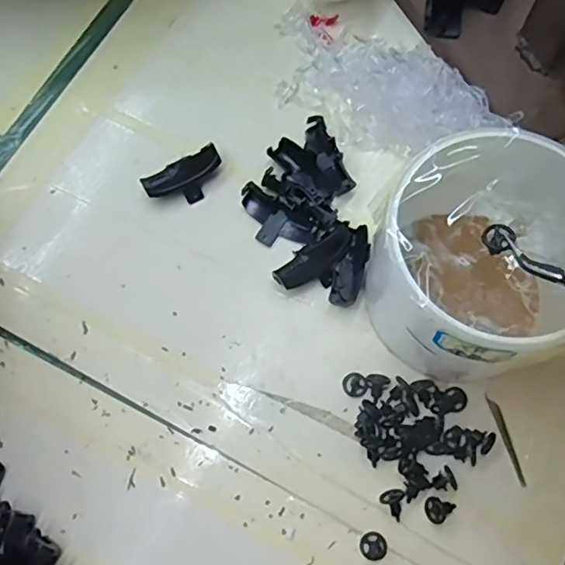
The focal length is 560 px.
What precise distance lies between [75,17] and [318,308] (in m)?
0.221

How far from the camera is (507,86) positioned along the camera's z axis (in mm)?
294

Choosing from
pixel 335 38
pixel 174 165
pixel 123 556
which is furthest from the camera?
pixel 335 38

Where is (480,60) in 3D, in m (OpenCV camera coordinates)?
(0.106, -0.118, 0.301)

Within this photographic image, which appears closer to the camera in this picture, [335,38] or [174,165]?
[174,165]

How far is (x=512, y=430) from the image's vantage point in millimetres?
249

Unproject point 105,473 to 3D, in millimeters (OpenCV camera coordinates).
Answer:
(-77, 84, 246)

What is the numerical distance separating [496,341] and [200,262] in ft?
0.477

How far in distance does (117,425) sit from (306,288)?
4.22 inches

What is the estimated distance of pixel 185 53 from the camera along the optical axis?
1.040ft

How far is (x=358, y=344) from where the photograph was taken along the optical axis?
0.261 meters

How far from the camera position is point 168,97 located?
0.308 meters

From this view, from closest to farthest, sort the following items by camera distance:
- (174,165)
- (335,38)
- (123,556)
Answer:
(123,556)
(174,165)
(335,38)

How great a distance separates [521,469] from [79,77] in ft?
0.980

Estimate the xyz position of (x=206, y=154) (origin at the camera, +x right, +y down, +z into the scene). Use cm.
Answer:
(-3.9, -6.5, 28.4)

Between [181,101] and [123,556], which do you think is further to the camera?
[181,101]

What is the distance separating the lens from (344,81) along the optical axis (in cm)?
30.1

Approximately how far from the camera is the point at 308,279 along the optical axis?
0.266 meters

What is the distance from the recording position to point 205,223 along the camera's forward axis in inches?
11.14

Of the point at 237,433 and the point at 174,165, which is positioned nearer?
the point at 237,433

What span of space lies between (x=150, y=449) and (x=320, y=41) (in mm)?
233

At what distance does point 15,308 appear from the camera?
0.886ft

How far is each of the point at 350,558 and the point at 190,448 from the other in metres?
0.081
